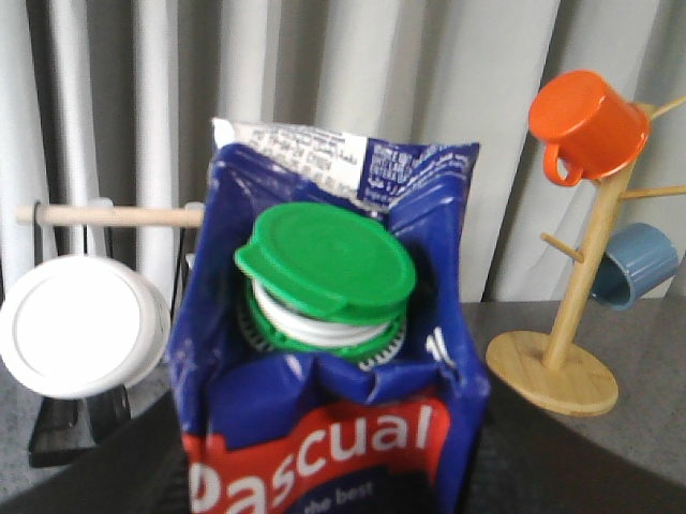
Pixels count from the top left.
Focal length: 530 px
Operator: Estimate the orange mug's real width, not how big it looks in the image. (Unit: centimetres) Answer in a sentence.
Robot: I'd put it at 9cm.
Operator: Identify the one closer to the camera: the cup at (639, 259) or the orange mug. Answer in a sentence.
Robot: The orange mug is nearer the lens.
Operator: How far from the orange mug at (592, 131) is the cup at (639, 259) in centimetres? Answer in a sentence.
Robot: That's roughly 16cm.
